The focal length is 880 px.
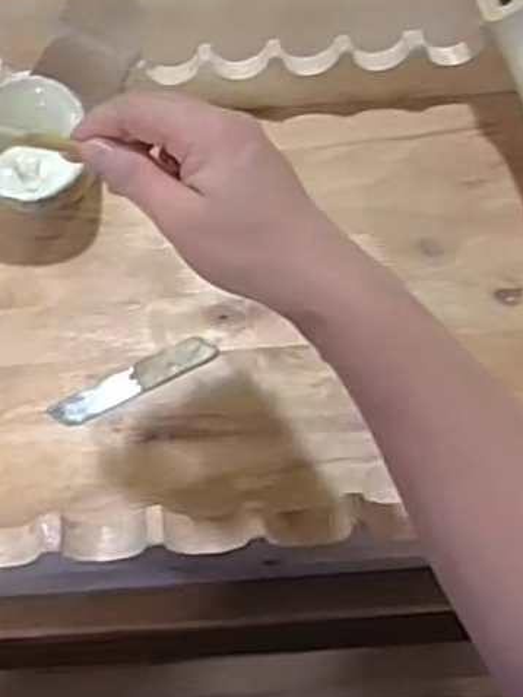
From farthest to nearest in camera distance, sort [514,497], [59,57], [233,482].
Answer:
1. [59,57]
2. [233,482]
3. [514,497]

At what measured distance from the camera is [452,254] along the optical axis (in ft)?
1.860

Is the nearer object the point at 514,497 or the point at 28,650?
the point at 514,497

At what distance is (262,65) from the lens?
0.589 m

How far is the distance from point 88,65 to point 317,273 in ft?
1.007

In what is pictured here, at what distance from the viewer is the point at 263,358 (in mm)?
530

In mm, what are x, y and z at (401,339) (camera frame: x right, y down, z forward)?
(54, -4, 353)

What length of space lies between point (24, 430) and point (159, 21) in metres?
0.387

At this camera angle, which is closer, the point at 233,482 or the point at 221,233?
the point at 221,233

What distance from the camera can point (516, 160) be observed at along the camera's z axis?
0.618m

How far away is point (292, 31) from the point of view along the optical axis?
0.697 metres

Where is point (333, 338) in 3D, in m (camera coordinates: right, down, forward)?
(0.028, -0.005, 0.355)

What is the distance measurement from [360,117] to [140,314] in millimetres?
218

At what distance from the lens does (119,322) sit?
53.6 cm

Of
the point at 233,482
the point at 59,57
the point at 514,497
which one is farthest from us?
the point at 59,57

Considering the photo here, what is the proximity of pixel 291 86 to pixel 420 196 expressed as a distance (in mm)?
116

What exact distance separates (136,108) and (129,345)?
203mm

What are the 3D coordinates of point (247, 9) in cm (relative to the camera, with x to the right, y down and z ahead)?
(-1.1, -28.6, 71.4)

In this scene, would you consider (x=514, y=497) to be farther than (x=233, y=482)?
No

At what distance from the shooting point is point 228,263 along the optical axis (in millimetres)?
357

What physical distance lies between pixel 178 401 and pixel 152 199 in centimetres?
17.8

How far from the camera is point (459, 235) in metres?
0.571

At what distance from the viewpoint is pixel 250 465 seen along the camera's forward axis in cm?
49.2
